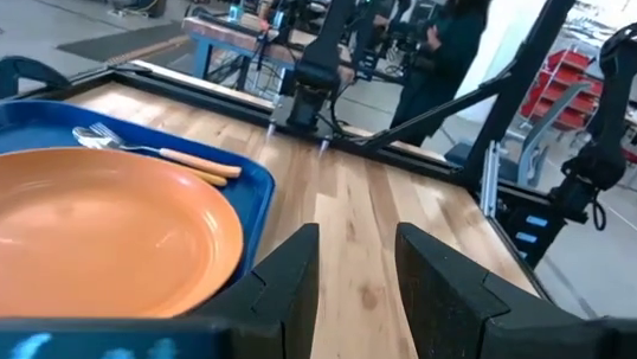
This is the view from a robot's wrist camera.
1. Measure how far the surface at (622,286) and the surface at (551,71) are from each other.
2.614 m
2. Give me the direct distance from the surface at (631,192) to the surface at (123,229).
6.540 m
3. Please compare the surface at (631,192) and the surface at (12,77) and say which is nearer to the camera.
the surface at (12,77)
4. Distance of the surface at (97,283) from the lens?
0.309 m
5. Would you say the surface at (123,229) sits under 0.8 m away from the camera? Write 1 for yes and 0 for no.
1
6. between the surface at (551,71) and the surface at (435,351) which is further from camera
the surface at (551,71)
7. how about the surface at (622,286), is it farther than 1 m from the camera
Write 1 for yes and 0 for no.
1
